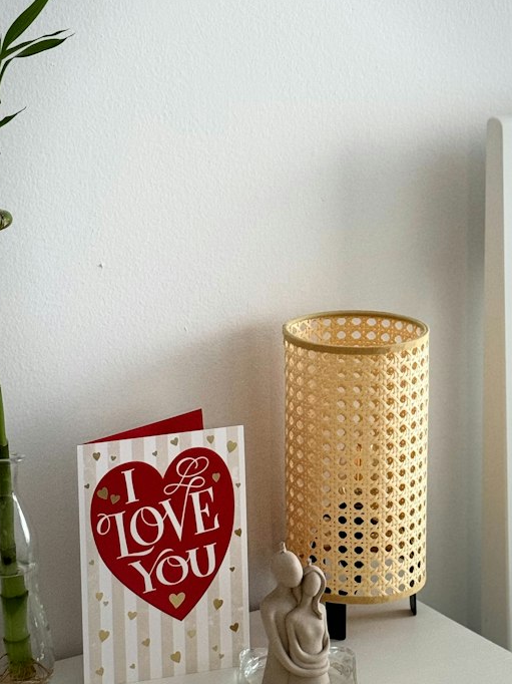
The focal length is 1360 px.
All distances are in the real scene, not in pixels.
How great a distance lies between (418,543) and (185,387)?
26cm

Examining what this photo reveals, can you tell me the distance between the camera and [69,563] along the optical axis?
4.16 ft

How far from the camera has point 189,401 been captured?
130 cm

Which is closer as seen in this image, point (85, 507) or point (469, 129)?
point (85, 507)

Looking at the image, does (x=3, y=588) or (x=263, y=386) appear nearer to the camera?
(x=3, y=588)

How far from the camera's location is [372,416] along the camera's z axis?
1223 millimetres

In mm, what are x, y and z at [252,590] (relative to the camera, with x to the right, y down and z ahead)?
(-3, 248, 1376)

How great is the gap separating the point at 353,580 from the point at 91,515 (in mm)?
254

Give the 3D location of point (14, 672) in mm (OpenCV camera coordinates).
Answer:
(-200, 273, 1143)

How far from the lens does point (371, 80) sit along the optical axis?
1.33 metres

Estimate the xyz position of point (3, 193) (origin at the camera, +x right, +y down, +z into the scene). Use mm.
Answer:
(-217, -128, 1162)

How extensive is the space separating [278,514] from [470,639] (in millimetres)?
227

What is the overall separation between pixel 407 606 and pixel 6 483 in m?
0.45

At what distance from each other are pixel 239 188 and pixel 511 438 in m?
0.39

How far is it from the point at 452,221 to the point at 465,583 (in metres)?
0.40

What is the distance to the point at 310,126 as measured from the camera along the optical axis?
4.29 ft

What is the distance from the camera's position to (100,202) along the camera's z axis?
3.97 ft

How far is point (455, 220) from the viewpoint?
1.42 meters

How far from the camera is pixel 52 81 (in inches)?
45.8

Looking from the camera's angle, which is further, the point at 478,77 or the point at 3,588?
the point at 478,77

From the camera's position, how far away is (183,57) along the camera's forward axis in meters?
1.22
